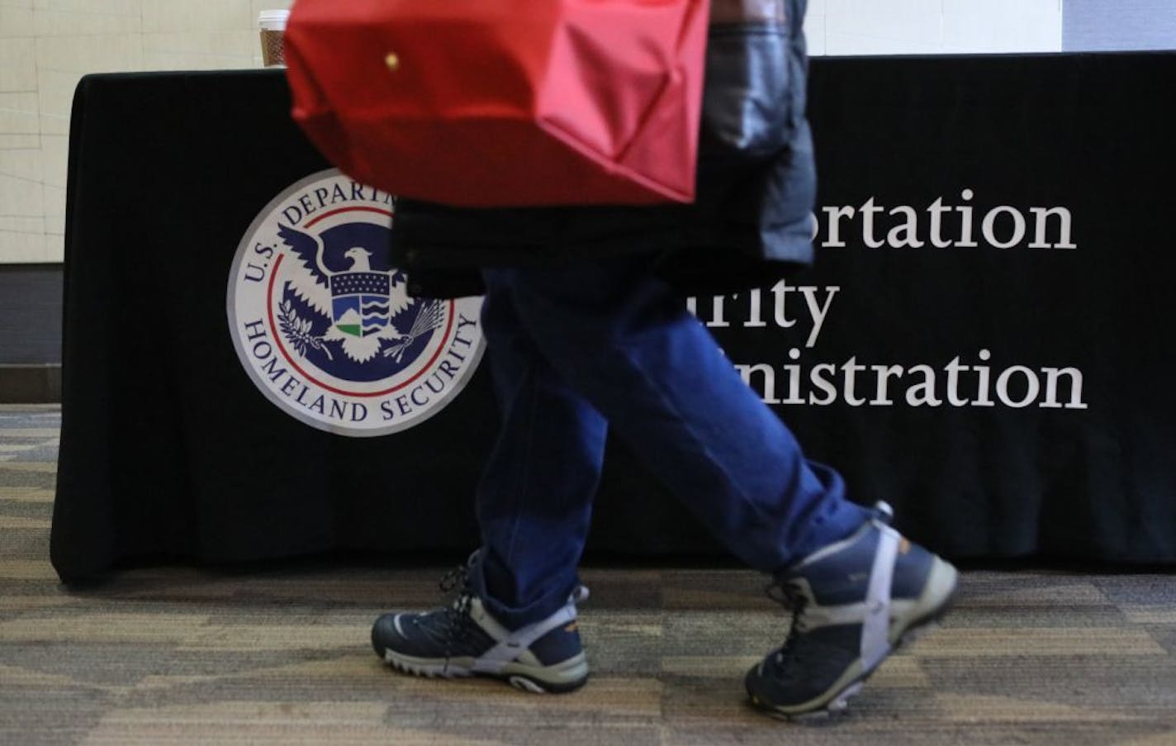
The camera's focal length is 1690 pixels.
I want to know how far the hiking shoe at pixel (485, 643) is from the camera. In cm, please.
Roughly 230.2 centimeters from the viewpoint.
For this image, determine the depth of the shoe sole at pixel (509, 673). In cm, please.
230.6 centimeters or so.
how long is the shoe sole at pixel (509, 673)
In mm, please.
Somewhere around 275 millimeters.
